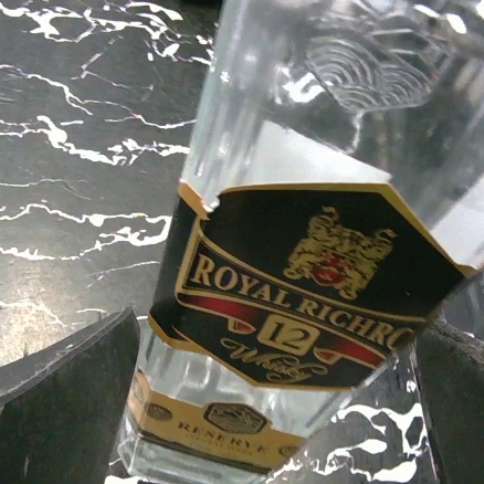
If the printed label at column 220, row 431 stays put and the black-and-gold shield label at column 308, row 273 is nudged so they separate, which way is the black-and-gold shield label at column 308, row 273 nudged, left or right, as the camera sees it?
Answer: right
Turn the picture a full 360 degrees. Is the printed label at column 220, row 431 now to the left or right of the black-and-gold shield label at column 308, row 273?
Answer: left
